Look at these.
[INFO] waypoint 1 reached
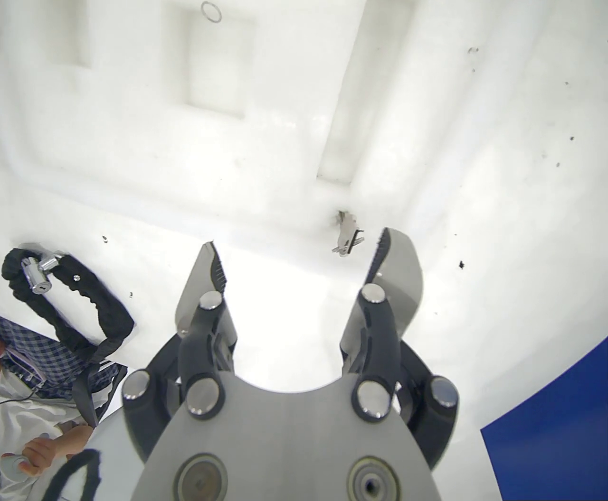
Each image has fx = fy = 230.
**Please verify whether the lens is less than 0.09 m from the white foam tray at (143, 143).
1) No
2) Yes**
1)

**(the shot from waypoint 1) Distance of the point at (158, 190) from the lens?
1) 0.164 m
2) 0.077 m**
1)

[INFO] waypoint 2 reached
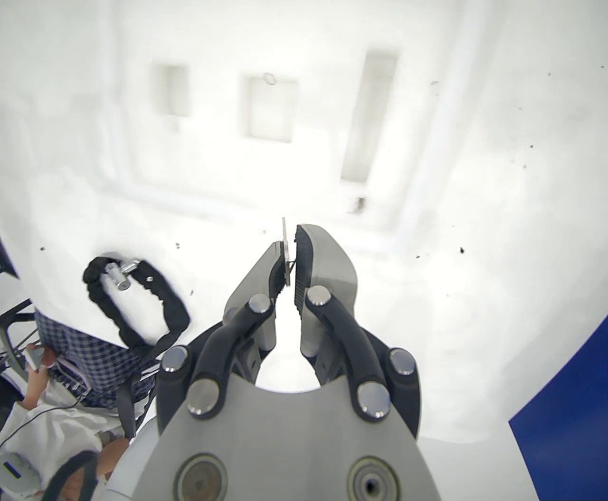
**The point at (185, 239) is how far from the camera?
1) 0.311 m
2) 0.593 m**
1)

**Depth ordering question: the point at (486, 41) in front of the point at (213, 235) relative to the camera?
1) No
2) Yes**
2)

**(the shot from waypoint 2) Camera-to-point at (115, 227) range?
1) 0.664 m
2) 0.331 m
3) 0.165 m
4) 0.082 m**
2)

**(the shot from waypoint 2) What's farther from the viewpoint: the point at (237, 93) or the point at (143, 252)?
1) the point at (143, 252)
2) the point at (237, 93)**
1)

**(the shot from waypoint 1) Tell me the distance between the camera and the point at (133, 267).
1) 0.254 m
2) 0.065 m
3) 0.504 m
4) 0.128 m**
1)

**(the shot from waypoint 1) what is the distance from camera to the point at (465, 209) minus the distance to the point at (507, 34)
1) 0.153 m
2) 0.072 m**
2)

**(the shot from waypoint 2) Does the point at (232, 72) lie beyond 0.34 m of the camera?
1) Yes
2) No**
2)

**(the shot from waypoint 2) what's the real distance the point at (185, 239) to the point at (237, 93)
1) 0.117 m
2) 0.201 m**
2)

